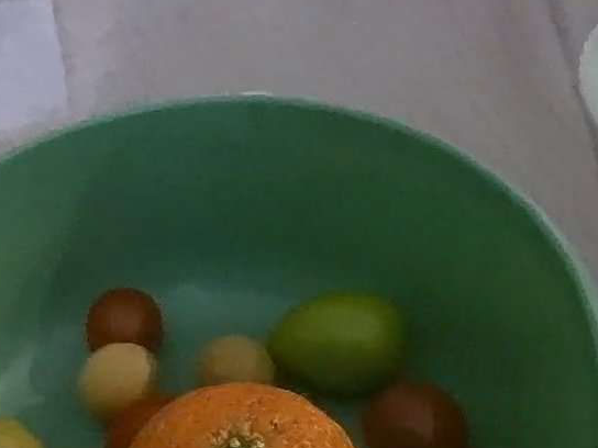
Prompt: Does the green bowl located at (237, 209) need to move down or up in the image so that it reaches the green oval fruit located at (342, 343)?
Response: down

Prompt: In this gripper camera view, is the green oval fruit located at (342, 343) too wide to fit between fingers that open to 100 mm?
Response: no

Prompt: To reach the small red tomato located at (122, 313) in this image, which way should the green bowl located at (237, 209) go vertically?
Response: down

